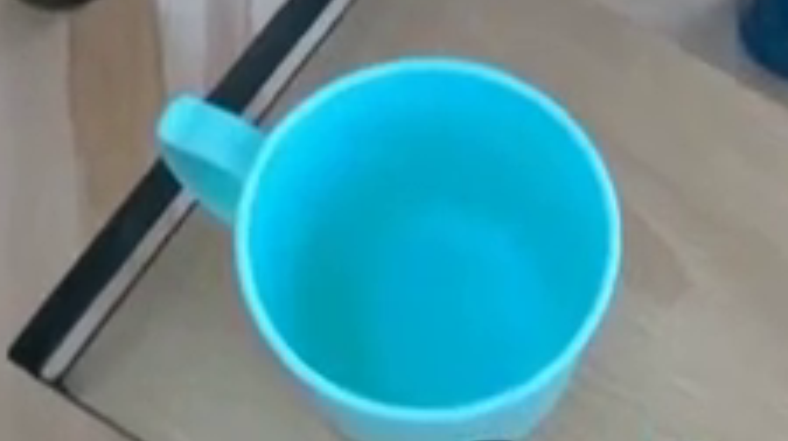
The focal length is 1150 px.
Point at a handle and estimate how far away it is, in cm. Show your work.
Location: (211, 145)
Edges: (159, 137), (246, 175)
Apparent span = √((246 - 159)² + (175 - 137)²) = 95 px
Real span ≈ 2.4 cm
Distance from the camera = focal length × real span / apparent span = 1150 × 2.4 / 95 = 29.1 cm
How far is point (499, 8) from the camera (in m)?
0.38
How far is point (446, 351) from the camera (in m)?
0.33
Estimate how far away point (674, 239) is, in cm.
35.5
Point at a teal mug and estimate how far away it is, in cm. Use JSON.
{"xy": [422, 208], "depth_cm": 32.5}
